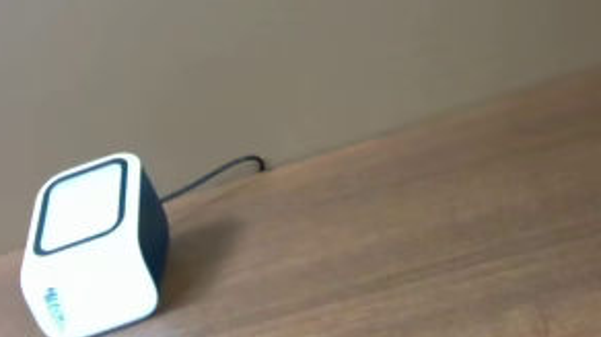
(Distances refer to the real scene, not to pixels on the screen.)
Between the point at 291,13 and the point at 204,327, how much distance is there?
0.904 ft

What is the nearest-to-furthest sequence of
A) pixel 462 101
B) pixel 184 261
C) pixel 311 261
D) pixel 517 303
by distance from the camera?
pixel 517 303 < pixel 311 261 < pixel 184 261 < pixel 462 101

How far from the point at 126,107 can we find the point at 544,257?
0.407 metres

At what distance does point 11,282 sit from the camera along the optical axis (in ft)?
2.123

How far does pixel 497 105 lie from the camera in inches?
23.10

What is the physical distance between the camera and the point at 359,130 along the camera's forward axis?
630 millimetres

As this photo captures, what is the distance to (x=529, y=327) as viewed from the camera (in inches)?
13.52

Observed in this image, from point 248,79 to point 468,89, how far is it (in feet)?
0.662

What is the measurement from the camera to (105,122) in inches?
25.29

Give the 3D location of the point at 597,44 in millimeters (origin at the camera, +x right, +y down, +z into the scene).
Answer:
(270, -113, 575)

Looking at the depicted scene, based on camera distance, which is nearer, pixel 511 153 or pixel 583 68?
pixel 511 153

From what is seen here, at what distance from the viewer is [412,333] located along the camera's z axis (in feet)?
1.229

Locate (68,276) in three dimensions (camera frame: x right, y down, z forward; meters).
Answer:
(-0.158, 0.074, 0.486)

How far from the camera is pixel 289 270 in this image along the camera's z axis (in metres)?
0.483

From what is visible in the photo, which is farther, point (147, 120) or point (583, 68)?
point (147, 120)

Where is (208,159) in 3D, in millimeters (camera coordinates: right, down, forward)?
(-85, -9, 654)

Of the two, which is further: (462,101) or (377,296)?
(462,101)

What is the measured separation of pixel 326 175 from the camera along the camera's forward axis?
594 millimetres

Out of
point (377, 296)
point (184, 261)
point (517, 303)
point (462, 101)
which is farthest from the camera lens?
point (462, 101)

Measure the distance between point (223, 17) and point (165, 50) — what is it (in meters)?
0.061

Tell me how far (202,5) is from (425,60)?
7.90 inches

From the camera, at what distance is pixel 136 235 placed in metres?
0.487

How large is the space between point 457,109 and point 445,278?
24.2 centimetres
